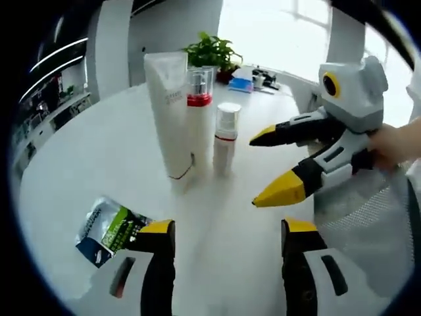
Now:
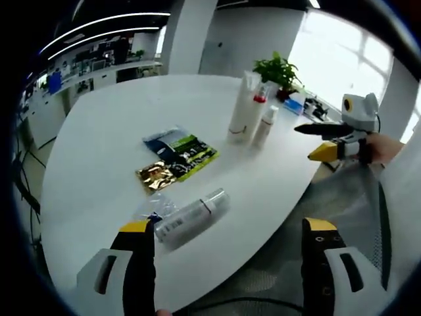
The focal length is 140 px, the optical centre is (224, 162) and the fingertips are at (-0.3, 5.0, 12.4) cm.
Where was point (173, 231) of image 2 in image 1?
out of view
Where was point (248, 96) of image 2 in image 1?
[174, 104]
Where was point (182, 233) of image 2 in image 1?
out of view
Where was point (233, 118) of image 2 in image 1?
[165, 159]
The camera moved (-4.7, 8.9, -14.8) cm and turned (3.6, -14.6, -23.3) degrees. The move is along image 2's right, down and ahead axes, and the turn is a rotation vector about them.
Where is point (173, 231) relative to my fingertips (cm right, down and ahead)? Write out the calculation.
Same point in image 1: out of view, so can't triangulate
Depth by eye ≈ 15.3 cm
Right of the camera ≈ -6.4 cm
Down from the camera ≈ 8.8 cm
Offset = (right, down, depth) - fingertips = (-6.4, 8.8, 15.3) - (-0.3, 5.0, 12.4) = (-6.1, 3.8, 2.9) cm
Between the fingers? no
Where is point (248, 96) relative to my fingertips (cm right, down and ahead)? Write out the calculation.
Same point in image 1: (174, 104)
Lens distortion: too large to triangulate
Depth by eye ≈ 28.5 cm
Right of the camera ≈ 5.5 cm
Down from the camera ≈ -14.7 cm
Offset = (right, down, depth) - fingertips = (5.5, -14.7, 28.5) - (-0.3, 5.0, 12.4) = (5.8, -19.7, 16.1) cm
Between the fingers? no
